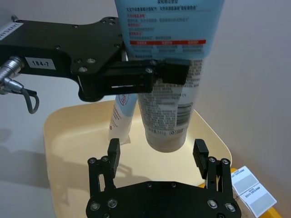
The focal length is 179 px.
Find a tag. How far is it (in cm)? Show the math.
Location: (40, 62)
Endpoints: (27, 62), (53, 64)
Apparent span = sqrt((53 - 27)^2 + (64 - 62)^2) = 26 px
Real span ≈ 2.0 cm
Distance = focal length * real span / apparent span = 179 * 2.0 / 26 = 13.8 cm
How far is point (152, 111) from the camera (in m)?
0.164
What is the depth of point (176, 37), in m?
0.119
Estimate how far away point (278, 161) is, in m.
0.307
